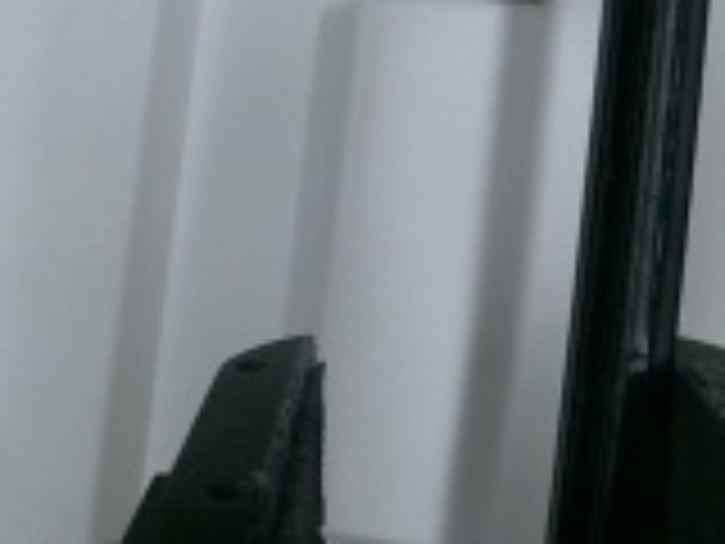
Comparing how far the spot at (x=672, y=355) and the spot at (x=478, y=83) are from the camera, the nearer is the spot at (x=672, y=355).
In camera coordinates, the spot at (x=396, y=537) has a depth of 13.9 cm.
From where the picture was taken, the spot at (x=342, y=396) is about 14.5 cm away.
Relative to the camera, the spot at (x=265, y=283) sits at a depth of 15.4 cm.
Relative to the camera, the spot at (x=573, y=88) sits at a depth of 14.1 cm.
